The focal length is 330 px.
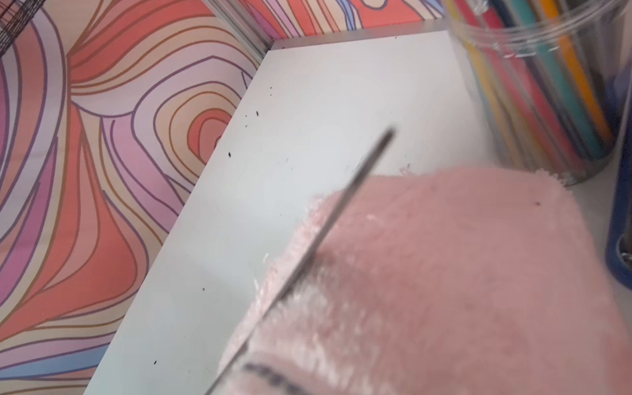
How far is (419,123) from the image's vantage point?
0.330 meters

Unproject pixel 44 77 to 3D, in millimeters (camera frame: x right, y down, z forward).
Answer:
(-351, -147, 420)

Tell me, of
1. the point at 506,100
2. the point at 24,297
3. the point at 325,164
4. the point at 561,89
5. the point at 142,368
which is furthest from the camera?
the point at 24,297

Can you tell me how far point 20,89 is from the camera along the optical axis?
40.6cm

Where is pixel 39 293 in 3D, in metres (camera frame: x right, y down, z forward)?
(-0.381, 0.121, 0.476)

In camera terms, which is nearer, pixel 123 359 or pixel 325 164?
pixel 325 164

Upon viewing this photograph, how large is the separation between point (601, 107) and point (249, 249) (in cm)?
34.4

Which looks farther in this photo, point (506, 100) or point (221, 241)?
point (221, 241)

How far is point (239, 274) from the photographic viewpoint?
0.392 meters

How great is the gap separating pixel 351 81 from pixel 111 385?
0.474m

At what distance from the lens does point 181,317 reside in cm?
42.0

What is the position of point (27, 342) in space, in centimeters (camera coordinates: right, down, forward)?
(-39.6, 18.3, 48.0)

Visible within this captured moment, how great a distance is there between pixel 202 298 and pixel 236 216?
10.0 cm

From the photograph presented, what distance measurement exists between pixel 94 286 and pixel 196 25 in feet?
1.381

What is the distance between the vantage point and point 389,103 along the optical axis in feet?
1.196

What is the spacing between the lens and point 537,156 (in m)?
0.220

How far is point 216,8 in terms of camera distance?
1.795 feet

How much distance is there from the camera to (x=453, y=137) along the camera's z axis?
30.2 cm

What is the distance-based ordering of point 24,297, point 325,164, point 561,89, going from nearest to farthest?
point 561,89
point 325,164
point 24,297

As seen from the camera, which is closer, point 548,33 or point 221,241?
point 548,33

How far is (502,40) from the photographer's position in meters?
0.143

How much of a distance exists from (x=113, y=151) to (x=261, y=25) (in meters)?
0.322
